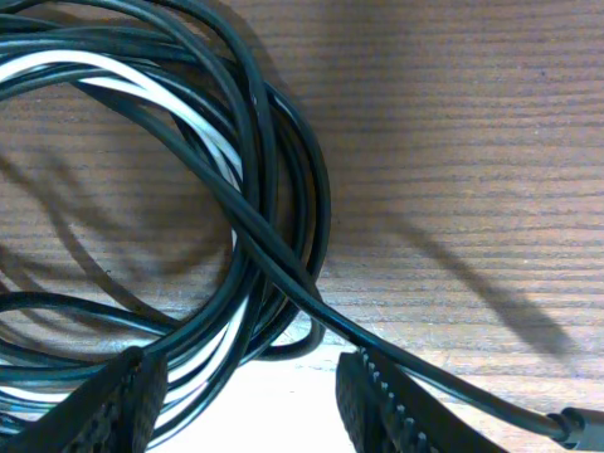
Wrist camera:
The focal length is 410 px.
### Which answer, right or left, is the mistaken side of the gripper where the small plug seen at [584, 427] sits in the camera view?
Left.

### Suppose a half-photo thumbnail must include the small plug seen at [584, 427]. Which half, right or left, should it show?
Right.

